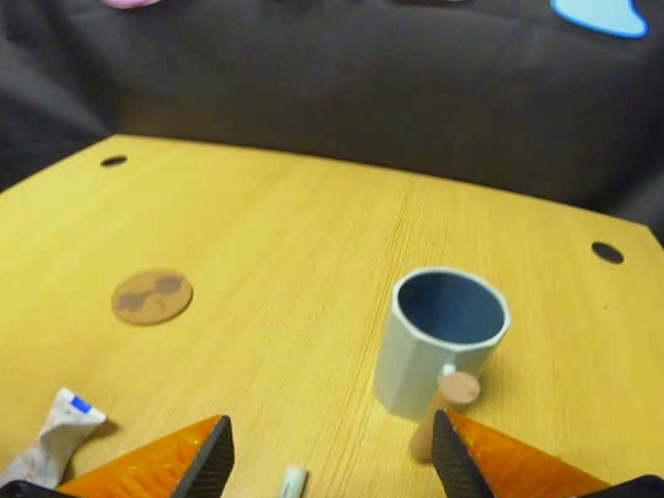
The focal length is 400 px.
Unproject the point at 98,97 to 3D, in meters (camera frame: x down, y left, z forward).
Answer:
(-0.332, 0.452, 0.614)

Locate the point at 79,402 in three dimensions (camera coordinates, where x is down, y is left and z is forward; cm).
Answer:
(12.7, 18.6, 22.5)

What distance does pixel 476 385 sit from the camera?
0.581ft

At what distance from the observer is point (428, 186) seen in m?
0.624

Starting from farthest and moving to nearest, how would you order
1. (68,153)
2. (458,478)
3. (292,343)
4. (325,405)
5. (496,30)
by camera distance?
(68,153) > (496,30) > (292,343) > (325,405) > (458,478)

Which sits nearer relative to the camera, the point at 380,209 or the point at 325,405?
the point at 325,405

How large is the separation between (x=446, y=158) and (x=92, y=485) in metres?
0.661

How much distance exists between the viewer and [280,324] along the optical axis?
346 millimetres

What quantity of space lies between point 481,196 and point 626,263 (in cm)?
26.5

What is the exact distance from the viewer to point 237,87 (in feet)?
2.029

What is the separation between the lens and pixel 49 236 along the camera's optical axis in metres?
0.457

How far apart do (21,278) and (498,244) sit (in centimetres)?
61.4

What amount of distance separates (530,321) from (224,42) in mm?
643

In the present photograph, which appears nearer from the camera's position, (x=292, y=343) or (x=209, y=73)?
(x=292, y=343)

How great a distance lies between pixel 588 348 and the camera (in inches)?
12.66

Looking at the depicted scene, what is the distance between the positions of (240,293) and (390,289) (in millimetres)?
151

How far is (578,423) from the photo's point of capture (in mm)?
247

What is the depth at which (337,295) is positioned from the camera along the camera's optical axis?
1.256 ft

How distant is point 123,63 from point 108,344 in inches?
21.97

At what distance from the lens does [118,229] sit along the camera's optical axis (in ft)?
1.560

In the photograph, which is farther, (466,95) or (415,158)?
(415,158)

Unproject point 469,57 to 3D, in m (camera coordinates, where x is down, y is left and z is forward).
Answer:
(-0.333, -0.208, 0.511)

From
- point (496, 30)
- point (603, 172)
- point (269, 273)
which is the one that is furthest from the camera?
point (603, 172)
